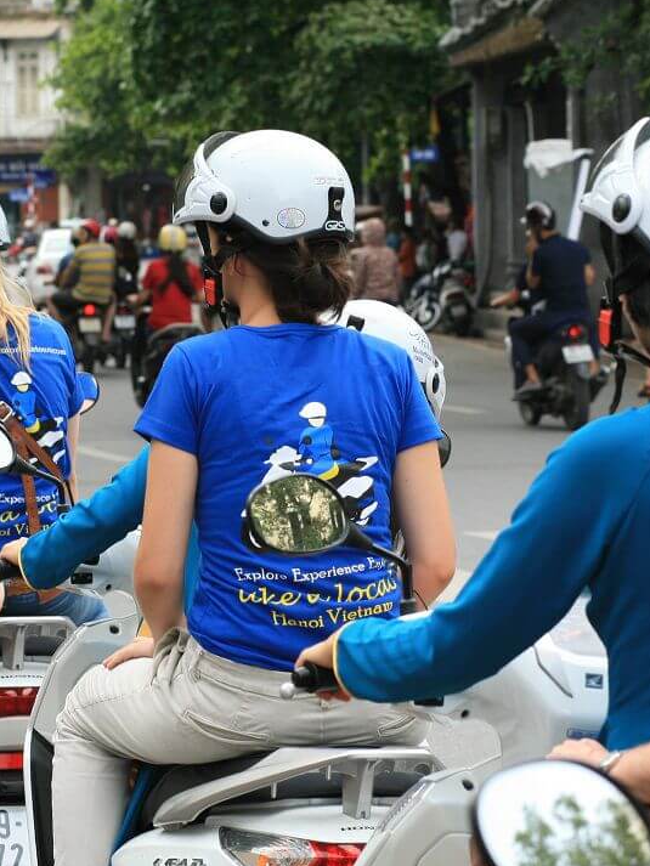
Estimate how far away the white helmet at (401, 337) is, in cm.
435.9
